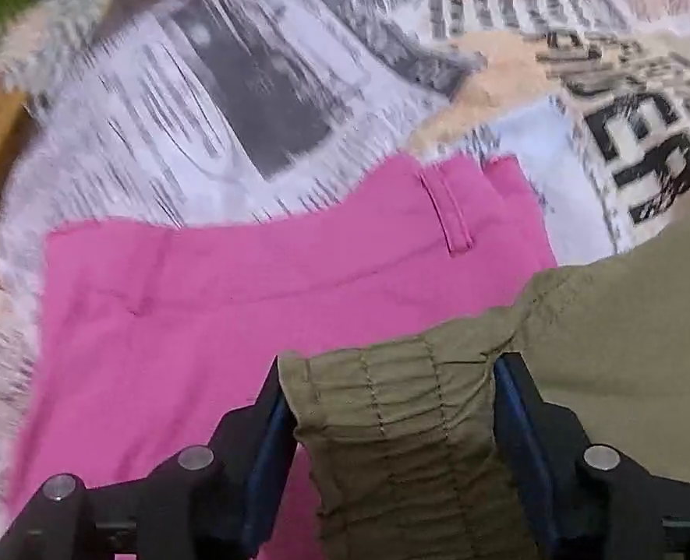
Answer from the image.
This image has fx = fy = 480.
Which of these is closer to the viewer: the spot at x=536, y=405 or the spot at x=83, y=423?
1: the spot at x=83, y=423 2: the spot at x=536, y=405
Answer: 2
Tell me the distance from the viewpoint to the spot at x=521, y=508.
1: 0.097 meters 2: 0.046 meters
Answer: 1
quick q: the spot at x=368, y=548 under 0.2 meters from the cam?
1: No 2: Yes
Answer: 2
